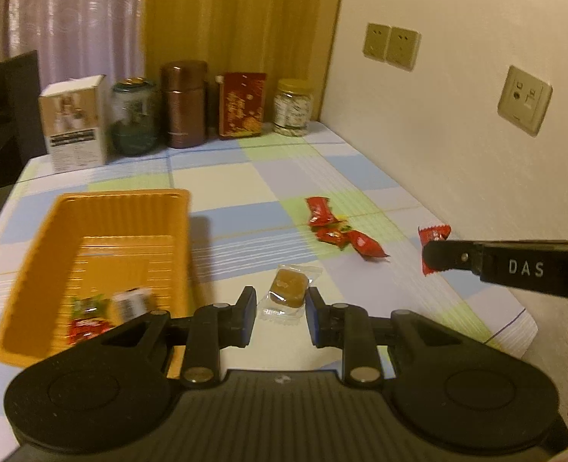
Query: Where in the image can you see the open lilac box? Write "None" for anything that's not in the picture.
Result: None
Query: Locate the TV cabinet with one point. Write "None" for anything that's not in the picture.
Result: None
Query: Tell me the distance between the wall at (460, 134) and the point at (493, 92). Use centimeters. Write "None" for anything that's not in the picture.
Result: approximately 11.0 cm
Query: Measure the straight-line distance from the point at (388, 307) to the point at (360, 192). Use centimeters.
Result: approximately 27.0 cm
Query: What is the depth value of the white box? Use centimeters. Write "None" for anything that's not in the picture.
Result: approximately 42.6 cm
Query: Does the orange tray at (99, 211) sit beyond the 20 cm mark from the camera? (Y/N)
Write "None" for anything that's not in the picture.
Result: Y
